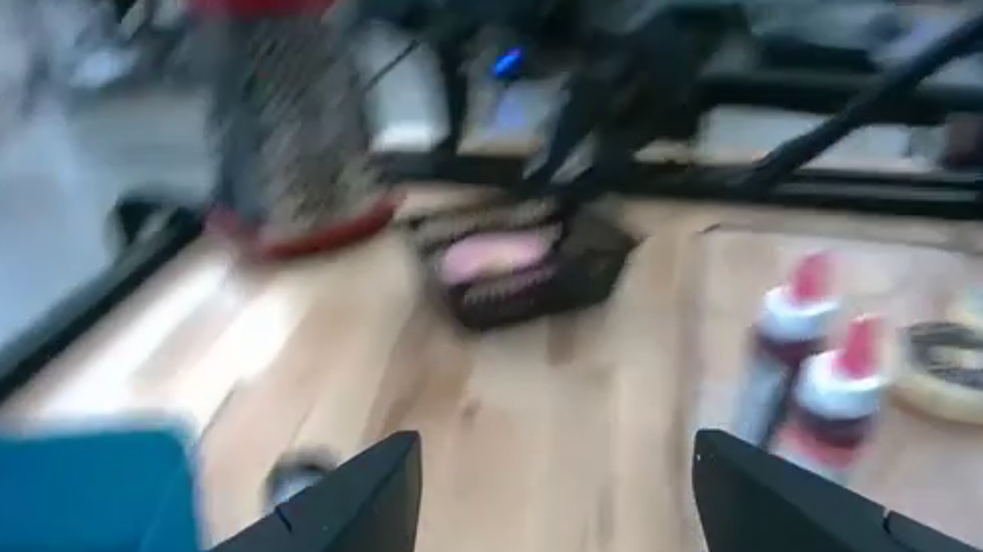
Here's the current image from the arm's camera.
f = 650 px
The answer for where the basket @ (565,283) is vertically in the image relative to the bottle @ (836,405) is up.
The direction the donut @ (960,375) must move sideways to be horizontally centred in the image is left.
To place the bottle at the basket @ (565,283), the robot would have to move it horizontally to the left in the image.
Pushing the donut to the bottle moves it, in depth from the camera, closer
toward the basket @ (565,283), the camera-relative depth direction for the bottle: farther
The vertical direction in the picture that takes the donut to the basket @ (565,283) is up.
